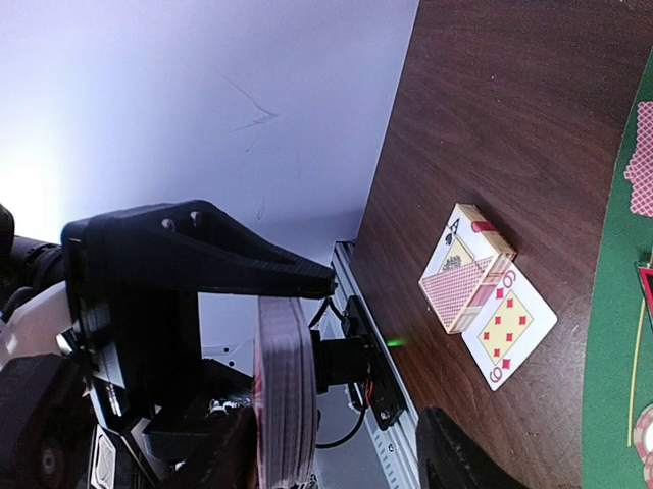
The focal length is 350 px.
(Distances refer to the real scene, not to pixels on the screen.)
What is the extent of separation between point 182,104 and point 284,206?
22.4 cm

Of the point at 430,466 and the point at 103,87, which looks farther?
the point at 103,87

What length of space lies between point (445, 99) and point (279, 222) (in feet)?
1.106

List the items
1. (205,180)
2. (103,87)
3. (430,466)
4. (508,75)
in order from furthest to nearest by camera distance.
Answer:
1. (205,180)
2. (103,87)
3. (508,75)
4. (430,466)

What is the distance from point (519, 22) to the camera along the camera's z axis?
20.9 centimetres

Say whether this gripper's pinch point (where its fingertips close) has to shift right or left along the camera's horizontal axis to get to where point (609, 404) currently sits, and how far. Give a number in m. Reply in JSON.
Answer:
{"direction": "right", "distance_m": 0.161}

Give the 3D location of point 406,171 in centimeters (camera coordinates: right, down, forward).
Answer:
(8.7, -8.2, 39.0)

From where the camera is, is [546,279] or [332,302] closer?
[546,279]

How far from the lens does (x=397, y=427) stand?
1.241 ft

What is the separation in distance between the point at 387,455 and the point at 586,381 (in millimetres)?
311

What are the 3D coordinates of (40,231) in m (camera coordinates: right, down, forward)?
(-0.519, -0.018, 0.465)

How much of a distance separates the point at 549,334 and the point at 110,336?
248 mm

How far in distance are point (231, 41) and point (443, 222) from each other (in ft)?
1.116

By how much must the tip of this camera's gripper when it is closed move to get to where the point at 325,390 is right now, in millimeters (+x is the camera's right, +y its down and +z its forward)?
(-9, 129, 309)

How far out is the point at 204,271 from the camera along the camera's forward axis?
108 millimetres

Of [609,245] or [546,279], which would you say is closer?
[609,245]

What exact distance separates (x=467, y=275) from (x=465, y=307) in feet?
0.084

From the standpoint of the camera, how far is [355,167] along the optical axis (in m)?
0.521

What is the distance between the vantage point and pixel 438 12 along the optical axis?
31.3 centimetres

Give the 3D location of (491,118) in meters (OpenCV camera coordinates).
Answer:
(0.133, -0.103, 0.255)

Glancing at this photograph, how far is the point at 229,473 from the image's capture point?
0.061 metres

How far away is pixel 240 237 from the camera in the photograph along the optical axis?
0.471ft

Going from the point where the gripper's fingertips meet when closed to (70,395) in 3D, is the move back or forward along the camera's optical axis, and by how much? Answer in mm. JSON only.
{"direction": "back", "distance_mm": 19}

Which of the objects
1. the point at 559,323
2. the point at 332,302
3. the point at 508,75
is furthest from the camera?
the point at 332,302

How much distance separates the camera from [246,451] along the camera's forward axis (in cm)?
7.4

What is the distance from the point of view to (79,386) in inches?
3.14

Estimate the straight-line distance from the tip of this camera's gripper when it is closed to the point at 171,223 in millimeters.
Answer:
90
